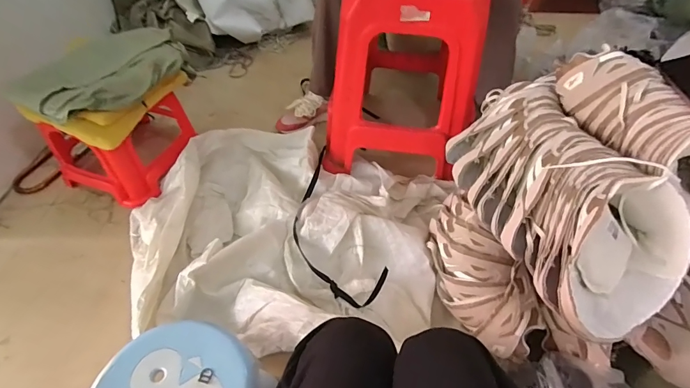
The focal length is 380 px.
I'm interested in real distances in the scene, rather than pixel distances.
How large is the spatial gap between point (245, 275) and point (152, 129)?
2.354 ft

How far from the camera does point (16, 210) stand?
3.179 ft

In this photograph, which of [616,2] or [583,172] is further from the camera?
[616,2]

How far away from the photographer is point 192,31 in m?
1.39

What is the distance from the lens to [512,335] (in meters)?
0.68

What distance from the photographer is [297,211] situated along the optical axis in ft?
2.94

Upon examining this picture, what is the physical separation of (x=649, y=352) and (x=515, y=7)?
2.576ft

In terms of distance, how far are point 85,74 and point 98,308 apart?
1.706ft

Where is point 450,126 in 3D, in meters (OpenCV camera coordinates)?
(0.253, -0.161, 0.913)

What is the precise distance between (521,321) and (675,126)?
0.39 m

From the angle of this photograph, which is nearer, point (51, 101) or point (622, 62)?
point (622, 62)

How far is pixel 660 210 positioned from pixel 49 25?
1.54 m

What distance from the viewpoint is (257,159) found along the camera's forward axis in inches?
42.70

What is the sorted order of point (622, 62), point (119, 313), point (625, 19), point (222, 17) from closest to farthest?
point (622, 62), point (119, 313), point (625, 19), point (222, 17)

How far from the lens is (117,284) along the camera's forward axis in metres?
0.87

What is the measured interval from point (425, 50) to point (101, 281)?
121.9 centimetres

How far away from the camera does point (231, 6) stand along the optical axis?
4.679ft

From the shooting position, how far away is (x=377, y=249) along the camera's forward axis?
851 millimetres

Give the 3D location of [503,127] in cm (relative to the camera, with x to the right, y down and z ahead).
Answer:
(30.3, -12.6, 72.7)

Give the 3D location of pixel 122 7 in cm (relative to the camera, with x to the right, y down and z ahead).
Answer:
(-80.1, -67.4, 137.6)

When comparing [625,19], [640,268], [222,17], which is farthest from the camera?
[222,17]

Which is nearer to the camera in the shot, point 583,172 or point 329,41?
point 583,172

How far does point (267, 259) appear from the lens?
0.83 meters
